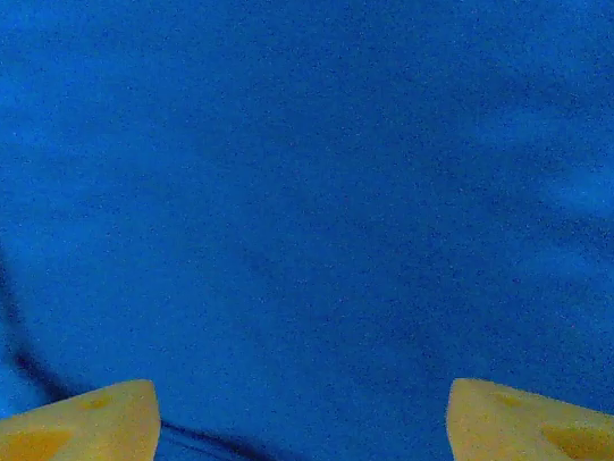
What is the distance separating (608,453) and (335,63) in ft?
0.41

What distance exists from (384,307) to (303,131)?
68mm

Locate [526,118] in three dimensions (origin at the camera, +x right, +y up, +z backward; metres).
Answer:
(0.067, 0.034, -0.136)

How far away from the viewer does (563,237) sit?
0.14m

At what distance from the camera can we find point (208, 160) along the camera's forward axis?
16.7cm

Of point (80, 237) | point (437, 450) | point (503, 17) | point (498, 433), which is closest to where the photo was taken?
point (498, 433)

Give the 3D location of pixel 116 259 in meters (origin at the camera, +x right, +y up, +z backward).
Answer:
(-0.081, -0.012, -0.187)

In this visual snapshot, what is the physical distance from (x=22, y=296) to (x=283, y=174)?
0.15m

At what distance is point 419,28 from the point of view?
140mm

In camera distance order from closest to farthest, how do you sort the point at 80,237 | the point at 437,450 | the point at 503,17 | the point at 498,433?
1. the point at 498,433
2. the point at 503,17
3. the point at 437,450
4. the point at 80,237

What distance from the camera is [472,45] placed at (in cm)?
13.7

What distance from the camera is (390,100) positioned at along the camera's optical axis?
0.15 metres

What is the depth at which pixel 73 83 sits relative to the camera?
179mm

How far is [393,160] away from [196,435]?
144 mm

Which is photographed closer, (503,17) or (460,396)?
(460,396)

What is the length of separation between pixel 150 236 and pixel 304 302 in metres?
0.07

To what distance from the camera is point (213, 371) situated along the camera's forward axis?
0.18 m

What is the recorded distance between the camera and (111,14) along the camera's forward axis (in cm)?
16.9

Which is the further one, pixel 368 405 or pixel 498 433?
pixel 368 405

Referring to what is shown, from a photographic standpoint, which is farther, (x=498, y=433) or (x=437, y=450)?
(x=437, y=450)

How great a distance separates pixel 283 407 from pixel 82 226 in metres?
0.12

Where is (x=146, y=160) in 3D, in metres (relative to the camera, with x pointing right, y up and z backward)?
(-0.064, 0.028, -0.175)

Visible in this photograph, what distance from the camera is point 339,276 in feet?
0.53
